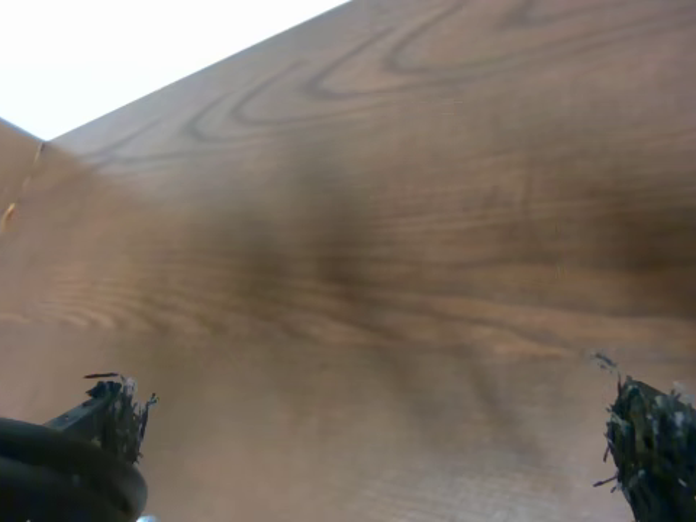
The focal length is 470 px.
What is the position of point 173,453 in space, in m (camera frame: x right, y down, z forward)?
(-0.139, 0.154, 0.381)

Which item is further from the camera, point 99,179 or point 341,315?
point 99,179

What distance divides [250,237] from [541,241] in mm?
257

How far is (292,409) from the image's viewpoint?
32.6 cm

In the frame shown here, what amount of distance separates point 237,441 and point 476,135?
0.28 metres

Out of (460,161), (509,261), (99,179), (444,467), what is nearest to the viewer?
(444,467)

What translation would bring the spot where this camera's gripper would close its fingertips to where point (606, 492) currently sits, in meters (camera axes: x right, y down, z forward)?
(0.112, 0.069, 0.109)

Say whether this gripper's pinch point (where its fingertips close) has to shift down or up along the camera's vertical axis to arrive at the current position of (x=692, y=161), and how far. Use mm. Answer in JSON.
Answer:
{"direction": "up", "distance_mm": 85}

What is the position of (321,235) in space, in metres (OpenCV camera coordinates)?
(-0.021, -0.020, 0.374)

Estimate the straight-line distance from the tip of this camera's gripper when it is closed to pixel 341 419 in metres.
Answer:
0.21

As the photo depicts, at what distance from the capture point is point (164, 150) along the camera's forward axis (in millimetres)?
598

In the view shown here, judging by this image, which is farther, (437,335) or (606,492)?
(437,335)

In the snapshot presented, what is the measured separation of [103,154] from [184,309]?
0.40m

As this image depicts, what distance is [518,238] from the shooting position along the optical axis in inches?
10.77

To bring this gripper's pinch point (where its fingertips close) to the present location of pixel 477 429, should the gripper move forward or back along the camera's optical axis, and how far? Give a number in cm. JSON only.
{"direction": "forward", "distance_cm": 15.2}

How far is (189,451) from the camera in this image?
1.217 feet

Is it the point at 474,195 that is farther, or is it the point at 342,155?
the point at 342,155

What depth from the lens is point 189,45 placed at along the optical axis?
591mm

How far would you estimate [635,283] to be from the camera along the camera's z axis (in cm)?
22.8

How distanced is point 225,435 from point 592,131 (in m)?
0.33

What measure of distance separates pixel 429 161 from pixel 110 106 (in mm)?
641

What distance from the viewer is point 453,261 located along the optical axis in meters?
0.29

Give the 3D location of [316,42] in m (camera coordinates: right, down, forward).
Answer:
(-0.032, -0.225, 0.484)

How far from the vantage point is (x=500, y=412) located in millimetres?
244

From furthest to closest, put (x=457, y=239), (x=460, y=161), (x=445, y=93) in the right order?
(x=445, y=93)
(x=460, y=161)
(x=457, y=239)

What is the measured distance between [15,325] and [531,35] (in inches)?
28.57

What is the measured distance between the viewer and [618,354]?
8.70 inches
